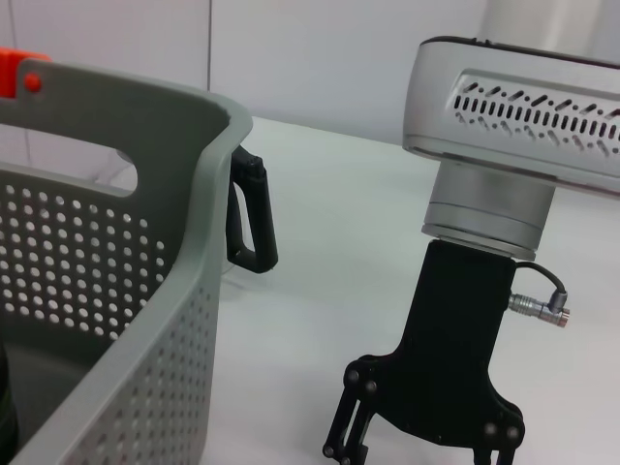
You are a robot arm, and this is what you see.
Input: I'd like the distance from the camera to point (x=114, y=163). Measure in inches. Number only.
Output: 25.1
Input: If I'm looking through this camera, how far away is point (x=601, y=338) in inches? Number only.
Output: 18.5
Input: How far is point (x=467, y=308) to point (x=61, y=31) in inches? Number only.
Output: 16.8
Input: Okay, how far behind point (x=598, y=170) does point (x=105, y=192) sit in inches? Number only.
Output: 3.5
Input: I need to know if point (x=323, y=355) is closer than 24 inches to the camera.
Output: yes
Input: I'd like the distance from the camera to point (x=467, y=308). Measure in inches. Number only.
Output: 10.6
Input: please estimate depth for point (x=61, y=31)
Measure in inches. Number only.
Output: 20.2
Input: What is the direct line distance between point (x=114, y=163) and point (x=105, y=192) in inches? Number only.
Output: 13.6
